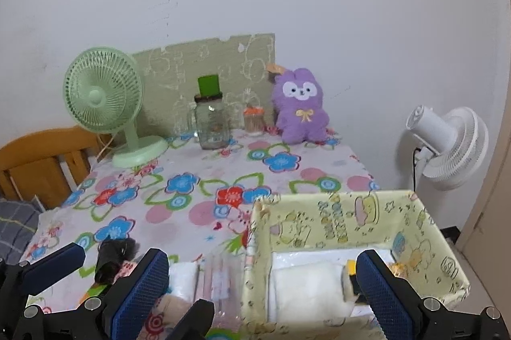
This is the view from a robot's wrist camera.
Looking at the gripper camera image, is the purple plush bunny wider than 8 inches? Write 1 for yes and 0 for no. 0
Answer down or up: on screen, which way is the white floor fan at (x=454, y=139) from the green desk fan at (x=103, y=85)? down
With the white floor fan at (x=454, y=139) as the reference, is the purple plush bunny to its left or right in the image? left
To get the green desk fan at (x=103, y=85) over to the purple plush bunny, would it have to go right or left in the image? right
